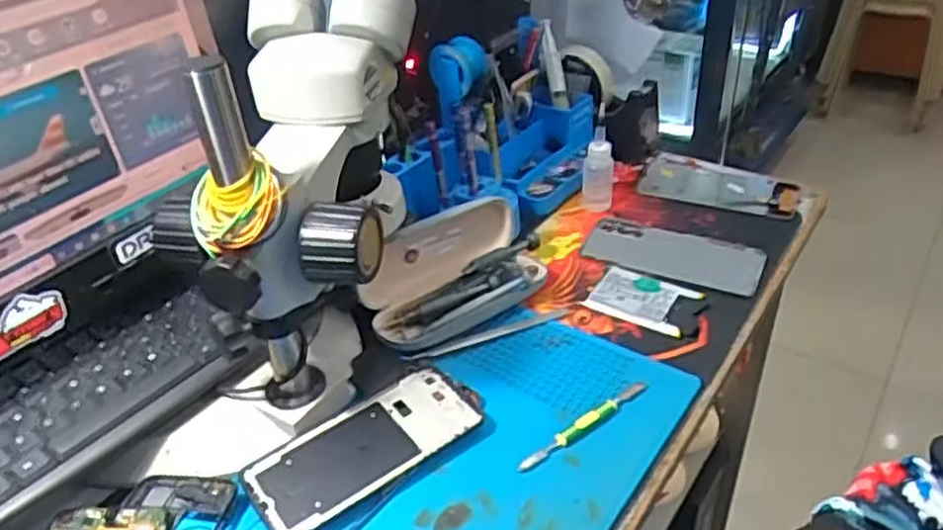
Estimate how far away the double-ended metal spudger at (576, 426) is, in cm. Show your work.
Edge pixels: (519, 471), (643, 383)
Real span ≈ 10.8 cm
Span in the image = √((643 − 519)² + (471 − 383)²) = 152 px
Focal length ≈ 730 px
Distance = focal length × real span ÷ span in the image = 730 × 10.8 ÷ 152 = 51.9 cm
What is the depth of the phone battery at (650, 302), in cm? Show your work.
Edge pixels: (594, 286), (698, 319)
Real span ≈ 9.5 cm
Span in the image = √((698 − 594)² + (319 − 286)²) = 109 px
Distance = focal length × real span ÷ span in the image = 730 × 9.5 ÷ 109 = 63.6 cm
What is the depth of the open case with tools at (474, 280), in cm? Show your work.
Edge pixels: (373, 320), (539, 242)
Real span ≈ 15.8 cm
Span in the image = √((539 − 373)² + (320 − 242)²) = 183 px
Distance = focal length × real span ÷ span in the image = 730 × 15.8 ÷ 183 = 63.0 cm
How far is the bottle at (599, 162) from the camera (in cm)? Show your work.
Edge pixels: (600, 123), (596, 212)
Real span ≈ 8.9 cm
Span in the image = √((600 − 596)² + (212 − 123)²) = 89 px
Distance = focal length × real span ÷ span in the image = 730 × 8.9 ÷ 89 = 73.0 cm
